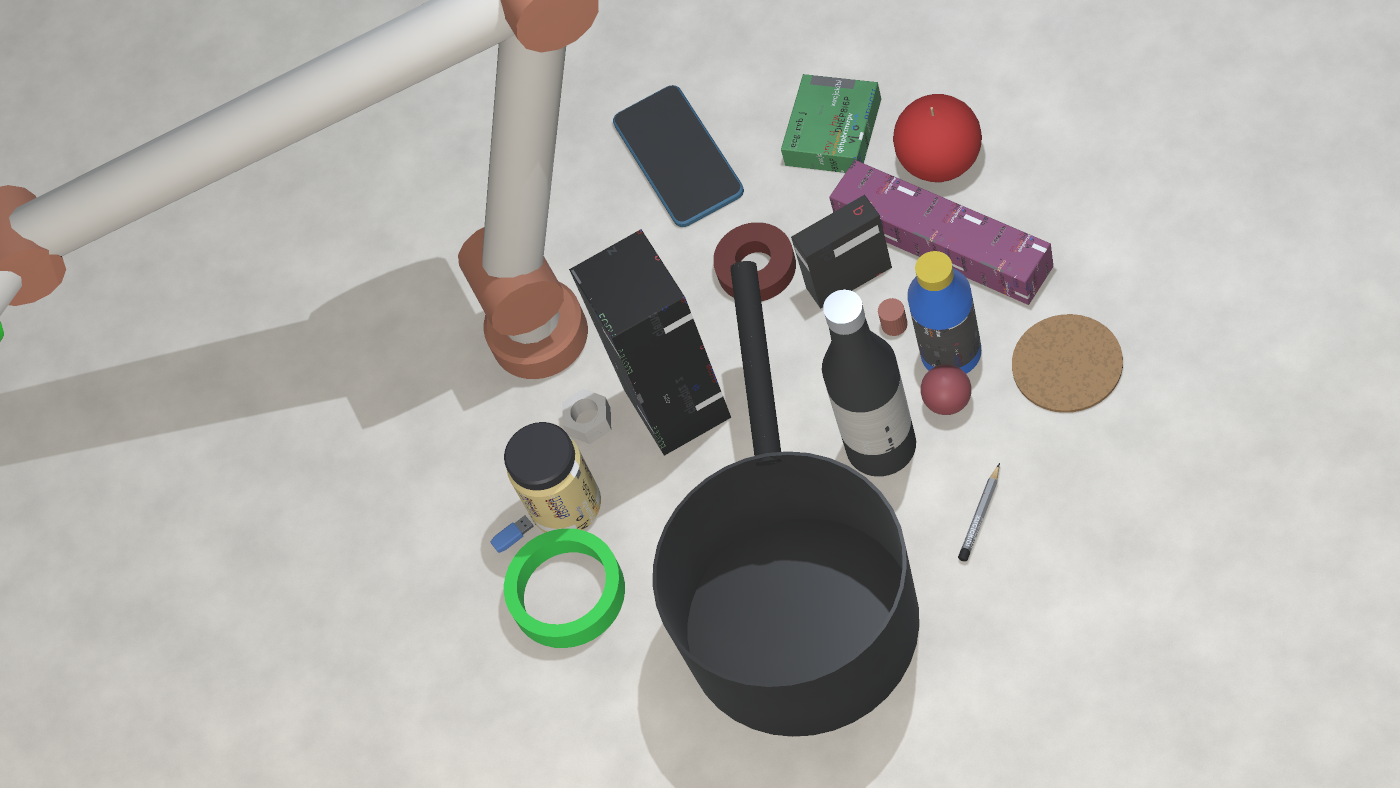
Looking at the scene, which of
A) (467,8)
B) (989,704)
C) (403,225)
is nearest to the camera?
(467,8)

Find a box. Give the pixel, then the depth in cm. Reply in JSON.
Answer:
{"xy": [950, 232], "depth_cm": 209.7}

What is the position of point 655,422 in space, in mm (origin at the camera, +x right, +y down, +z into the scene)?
(-37, 24, 2042)

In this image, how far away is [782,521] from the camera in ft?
6.678

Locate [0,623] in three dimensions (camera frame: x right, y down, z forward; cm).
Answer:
(-61.3, 20.1, 213.8)

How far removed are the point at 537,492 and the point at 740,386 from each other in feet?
0.719

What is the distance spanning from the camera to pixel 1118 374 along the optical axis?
2.041 m

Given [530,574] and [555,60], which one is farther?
[530,574]

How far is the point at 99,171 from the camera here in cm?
194.6

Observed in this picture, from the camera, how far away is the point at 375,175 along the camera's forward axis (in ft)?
7.526

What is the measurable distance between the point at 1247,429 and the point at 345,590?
2.526 ft

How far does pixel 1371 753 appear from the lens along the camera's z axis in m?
1.851

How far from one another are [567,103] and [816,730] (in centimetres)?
68.2

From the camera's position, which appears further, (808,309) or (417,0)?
(417,0)

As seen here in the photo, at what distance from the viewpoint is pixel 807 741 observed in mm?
1943

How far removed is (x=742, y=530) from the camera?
202.7cm

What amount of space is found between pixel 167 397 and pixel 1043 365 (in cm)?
79.1

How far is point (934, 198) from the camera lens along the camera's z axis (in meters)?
2.117
